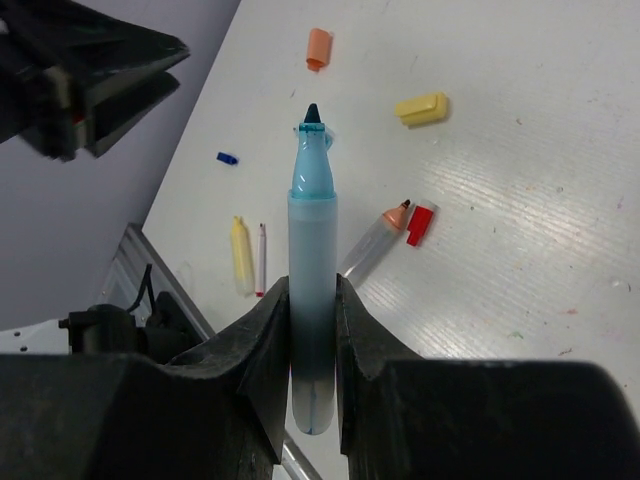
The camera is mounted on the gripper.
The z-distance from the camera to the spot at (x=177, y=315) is 54 cm.
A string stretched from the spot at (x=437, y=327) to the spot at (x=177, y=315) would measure 37 cm.
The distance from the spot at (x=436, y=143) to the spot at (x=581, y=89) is 11 cm.
